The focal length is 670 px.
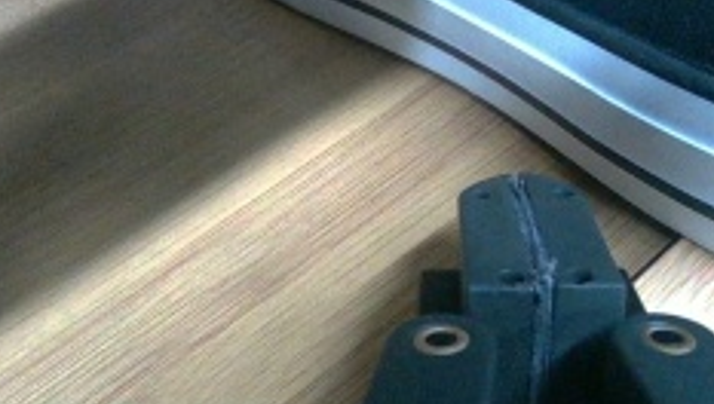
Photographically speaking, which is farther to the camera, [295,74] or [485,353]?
[295,74]

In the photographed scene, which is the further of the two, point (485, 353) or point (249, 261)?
point (249, 261)

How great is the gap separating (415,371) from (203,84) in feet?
0.328

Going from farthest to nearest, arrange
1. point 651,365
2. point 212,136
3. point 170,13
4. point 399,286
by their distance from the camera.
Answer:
point 170,13
point 212,136
point 399,286
point 651,365

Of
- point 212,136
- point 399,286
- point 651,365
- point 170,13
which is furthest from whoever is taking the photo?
point 170,13

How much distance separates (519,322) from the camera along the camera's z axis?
74mm

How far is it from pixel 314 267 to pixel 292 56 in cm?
5.4

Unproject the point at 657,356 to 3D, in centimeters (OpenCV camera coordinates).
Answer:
(3.0, 1.6, 6.4)

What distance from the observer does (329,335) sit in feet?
0.356

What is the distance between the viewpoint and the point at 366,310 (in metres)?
0.111

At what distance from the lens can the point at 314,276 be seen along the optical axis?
0.117 metres

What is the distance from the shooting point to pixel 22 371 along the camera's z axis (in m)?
0.117

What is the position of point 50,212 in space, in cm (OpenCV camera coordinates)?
(-5.7, 0.2, 13.6)

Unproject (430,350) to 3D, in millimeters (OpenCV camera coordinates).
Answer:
(8, 16, 69)

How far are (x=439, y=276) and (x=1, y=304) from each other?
0.082 metres

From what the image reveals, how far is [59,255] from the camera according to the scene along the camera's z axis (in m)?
0.129

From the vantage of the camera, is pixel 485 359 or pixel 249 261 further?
pixel 249 261

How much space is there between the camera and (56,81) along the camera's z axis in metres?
0.158

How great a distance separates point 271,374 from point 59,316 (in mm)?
41

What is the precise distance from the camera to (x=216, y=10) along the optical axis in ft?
0.536

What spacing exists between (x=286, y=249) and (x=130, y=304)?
0.028 metres

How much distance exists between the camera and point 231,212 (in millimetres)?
127

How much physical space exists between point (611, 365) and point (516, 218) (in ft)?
0.088
